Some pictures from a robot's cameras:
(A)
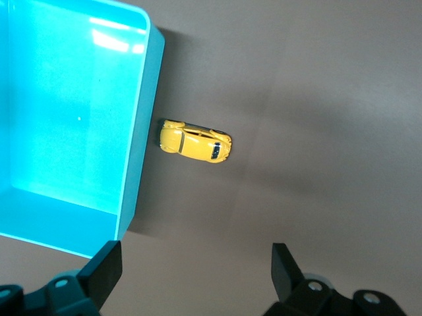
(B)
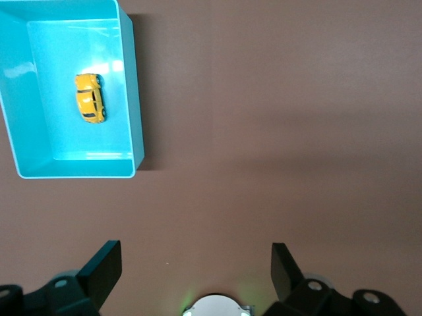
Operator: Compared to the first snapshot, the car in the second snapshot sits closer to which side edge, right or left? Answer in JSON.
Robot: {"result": "left"}
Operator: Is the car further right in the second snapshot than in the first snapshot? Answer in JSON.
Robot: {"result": "no"}
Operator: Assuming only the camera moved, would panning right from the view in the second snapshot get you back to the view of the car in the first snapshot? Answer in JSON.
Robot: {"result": "no"}
